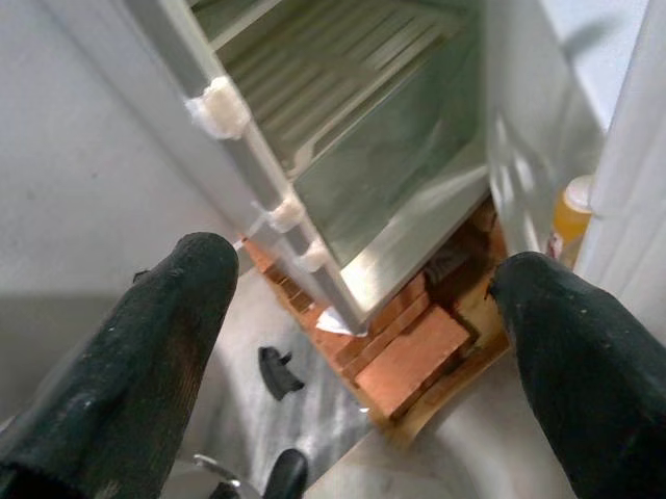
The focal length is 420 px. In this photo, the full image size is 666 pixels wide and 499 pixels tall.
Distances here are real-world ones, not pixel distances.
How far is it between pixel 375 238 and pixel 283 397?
40.2cm

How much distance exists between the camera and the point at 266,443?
0.827 meters

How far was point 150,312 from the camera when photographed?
6.9 cm

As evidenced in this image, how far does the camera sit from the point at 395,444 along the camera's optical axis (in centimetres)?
71.1

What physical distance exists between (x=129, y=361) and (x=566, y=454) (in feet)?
0.245

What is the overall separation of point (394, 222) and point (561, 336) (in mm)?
652

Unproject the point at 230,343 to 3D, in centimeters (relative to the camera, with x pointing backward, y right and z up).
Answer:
(-98.4, -23.6, -22.8)

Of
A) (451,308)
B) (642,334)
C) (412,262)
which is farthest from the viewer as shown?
(451,308)

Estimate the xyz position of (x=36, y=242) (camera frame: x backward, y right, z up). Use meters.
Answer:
(-0.752, -0.528, 0.006)

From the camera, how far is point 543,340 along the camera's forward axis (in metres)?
0.079

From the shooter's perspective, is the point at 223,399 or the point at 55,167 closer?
the point at 55,167

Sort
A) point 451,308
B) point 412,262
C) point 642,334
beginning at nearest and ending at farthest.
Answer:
point 642,334, point 412,262, point 451,308

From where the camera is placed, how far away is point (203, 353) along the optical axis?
0.256ft

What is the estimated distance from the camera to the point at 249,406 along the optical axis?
0.882 m

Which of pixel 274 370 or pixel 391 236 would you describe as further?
pixel 274 370

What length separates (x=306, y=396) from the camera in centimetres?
85.3

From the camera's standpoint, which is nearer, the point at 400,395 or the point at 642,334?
the point at 642,334

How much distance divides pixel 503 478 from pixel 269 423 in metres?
0.439

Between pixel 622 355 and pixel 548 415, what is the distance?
21mm

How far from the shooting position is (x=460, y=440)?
721mm

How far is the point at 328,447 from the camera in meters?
0.787

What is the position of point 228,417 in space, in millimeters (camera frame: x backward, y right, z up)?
(-883, -216, -360)

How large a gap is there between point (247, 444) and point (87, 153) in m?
0.621
